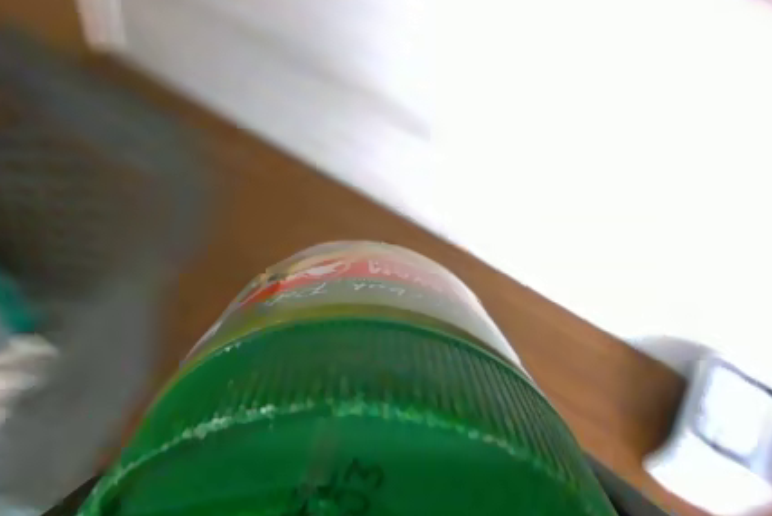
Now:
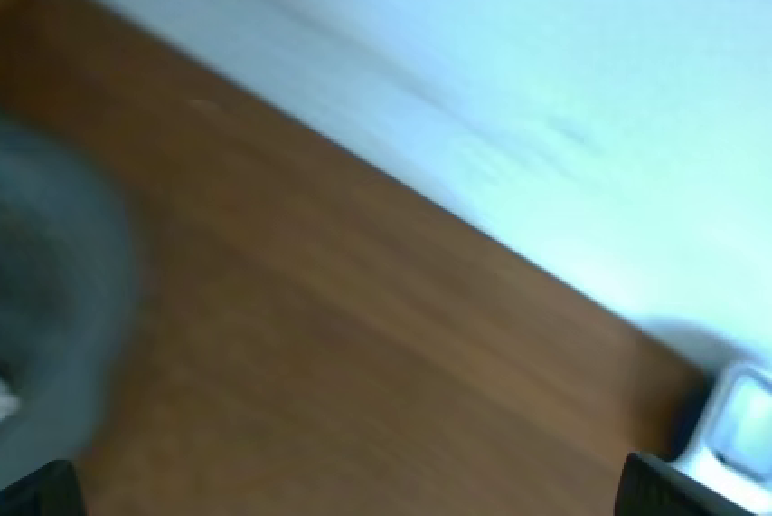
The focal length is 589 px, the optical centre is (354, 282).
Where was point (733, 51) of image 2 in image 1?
[659, 68]
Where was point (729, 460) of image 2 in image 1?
[715, 445]
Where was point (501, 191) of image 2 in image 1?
[490, 214]
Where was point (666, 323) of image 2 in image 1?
[650, 338]
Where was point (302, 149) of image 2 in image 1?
[317, 189]
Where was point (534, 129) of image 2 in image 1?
[512, 152]
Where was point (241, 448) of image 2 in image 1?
hidden
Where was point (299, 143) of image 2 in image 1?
[313, 184]
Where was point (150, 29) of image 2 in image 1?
[189, 95]
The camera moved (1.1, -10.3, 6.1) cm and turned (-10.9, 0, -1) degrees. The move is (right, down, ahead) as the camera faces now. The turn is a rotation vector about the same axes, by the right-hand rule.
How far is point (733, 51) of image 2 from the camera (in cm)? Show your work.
Match in image 1: (659, 68)
Lens distortion: small
Without the rotation = (659, 68) rotated by (10.9, 0, 1) degrees = (693, -64)
Shift in y = -64 - 51 = -115 px
Pixels from centre = -64 - 282 = -346 px
Depth = (focal length · move down - pixels from centre · move ahead) / shift = (589 · (-10.3) - (-346) · 6.1) / (-115) = (-6066.7 - (-2110.6)) / (-115) = -3956.1 / (-115) = 34.4 cm
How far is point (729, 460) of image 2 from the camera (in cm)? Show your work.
Match in image 1: (715, 445)
Lens distortion: small
Without the rotation = (715, 445) rotated by (10.9, 0, 1) degrees = (701, 335)
Shift in y = 335 - 460 = -125 px
Pixels from centre = 335 - 282 = 53 px
Depth = (focal length · move down - pixels from centre · move ahead) / shift = (589 · (-10.3) - 53 · 6.1) / (-125) = (-6066.7 - 323.3) / (-125) = -6390 / (-125) = 51.1 cm
